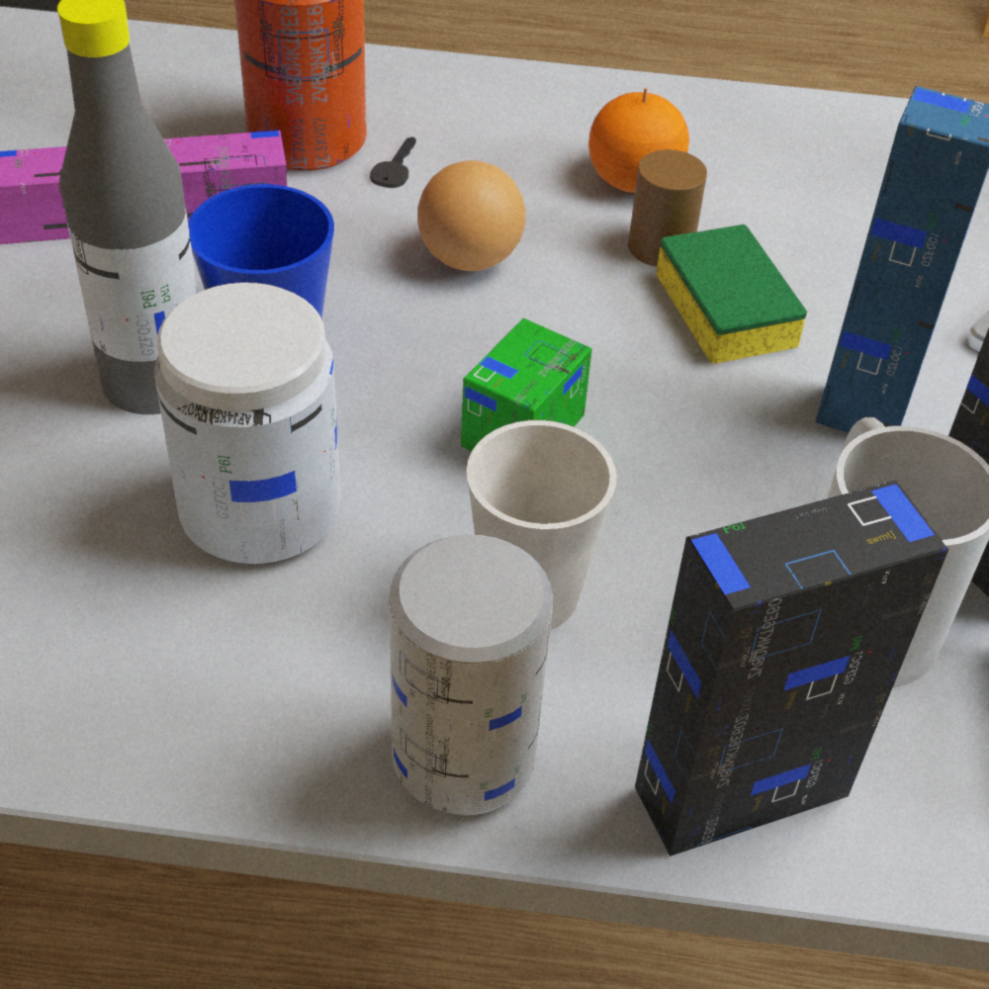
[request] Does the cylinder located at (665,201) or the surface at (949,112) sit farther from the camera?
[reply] The cylinder located at (665,201).
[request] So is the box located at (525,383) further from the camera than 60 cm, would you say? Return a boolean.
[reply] True
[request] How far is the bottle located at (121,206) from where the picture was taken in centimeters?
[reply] 72.7 cm.
